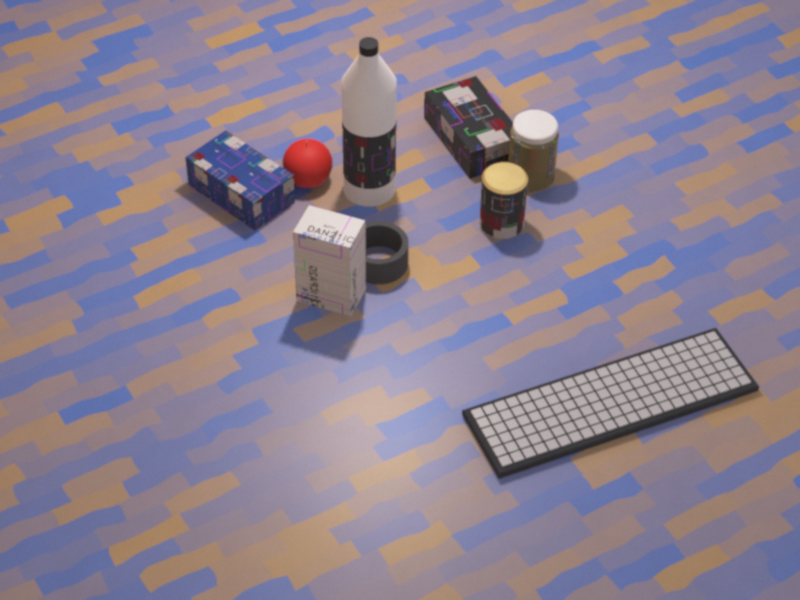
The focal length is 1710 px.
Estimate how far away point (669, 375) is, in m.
2.589
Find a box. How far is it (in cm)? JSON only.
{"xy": [329, 260], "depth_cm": 261.1}
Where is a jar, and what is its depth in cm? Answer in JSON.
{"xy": [535, 147], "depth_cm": 280.7}
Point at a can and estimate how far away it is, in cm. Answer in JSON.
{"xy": [503, 200], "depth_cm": 273.8}
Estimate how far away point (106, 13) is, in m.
3.203
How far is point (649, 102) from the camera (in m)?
3.044
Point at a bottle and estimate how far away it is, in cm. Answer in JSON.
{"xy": [369, 128], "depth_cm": 273.0}
